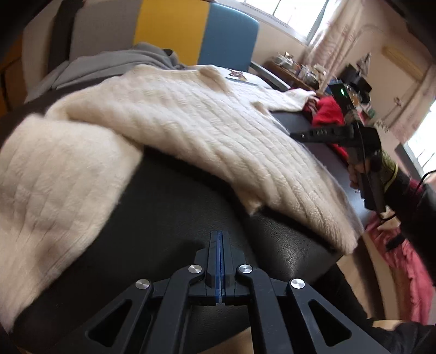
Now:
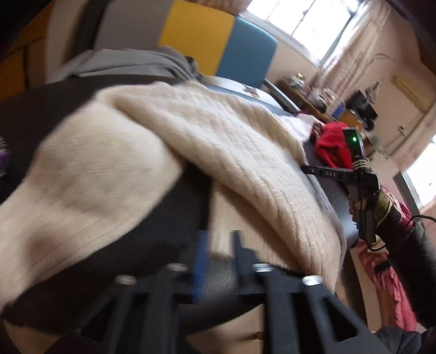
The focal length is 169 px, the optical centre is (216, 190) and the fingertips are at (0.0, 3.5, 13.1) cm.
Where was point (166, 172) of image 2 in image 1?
[119, 167]
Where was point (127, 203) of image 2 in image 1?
[83, 211]
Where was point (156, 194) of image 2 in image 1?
[112, 194]
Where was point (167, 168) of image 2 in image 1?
[120, 162]
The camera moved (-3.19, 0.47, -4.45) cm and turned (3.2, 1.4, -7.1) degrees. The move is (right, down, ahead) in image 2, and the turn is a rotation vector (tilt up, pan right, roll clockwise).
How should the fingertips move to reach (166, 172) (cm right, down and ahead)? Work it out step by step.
Same point in image 1: (119, 167)
Lens distortion: too large to triangulate
Depth ≈ 18.8 cm
Right of the camera ≈ -5.9 cm
Down from the camera ≈ -2.1 cm
From the fingertips = (right, down, depth) - fingertips = (-5.9, -2.1, 18.8) - (0.0, 3.5, 13.1) = (-5.9, -5.6, 5.7) cm
Between the fingers? no
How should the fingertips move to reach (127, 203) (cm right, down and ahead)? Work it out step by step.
Same point in image 1: (83, 211)
Lens distortion: too large to triangulate
Depth ≈ 15.3 cm
Right of the camera ≈ -9.1 cm
Down from the camera ≈ 1.3 cm
From the fingertips = (right, down, depth) - fingertips = (-9.1, 1.3, 15.3) - (0.0, 3.5, 13.1) = (-9.1, -2.2, 2.2) cm
Between the fingers? no
